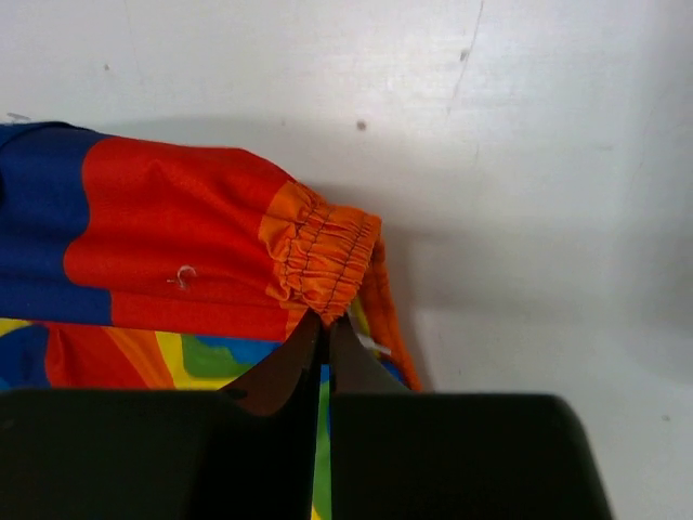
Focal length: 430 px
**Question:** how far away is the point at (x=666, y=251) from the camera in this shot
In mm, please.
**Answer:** The depth is 240 millimeters.

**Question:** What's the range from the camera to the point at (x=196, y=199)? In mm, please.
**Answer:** The camera is 166 millimeters from the point at (x=196, y=199).

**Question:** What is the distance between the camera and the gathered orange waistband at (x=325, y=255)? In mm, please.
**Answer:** 146 millimeters.

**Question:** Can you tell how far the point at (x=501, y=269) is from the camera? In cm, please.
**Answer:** Looks like 26.9 centimeters.

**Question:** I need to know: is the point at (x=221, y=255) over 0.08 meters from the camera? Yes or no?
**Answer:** yes

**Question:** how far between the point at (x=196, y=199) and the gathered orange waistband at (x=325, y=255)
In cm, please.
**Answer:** approx 6.0 centimeters

